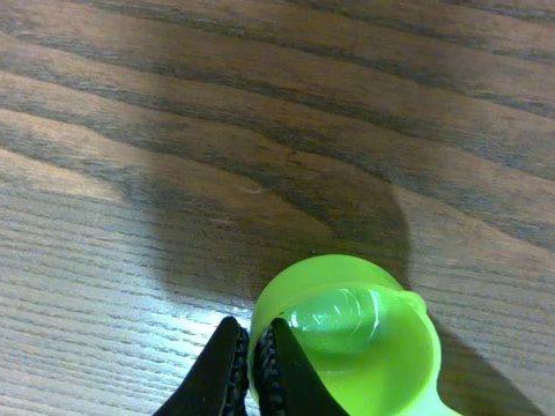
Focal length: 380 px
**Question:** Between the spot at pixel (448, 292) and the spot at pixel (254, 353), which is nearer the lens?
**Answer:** The spot at pixel (254, 353)

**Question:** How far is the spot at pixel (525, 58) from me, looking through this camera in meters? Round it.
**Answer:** 0.10 metres

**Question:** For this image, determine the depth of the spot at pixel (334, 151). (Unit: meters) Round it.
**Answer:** 0.10 metres

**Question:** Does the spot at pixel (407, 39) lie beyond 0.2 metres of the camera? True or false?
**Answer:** False

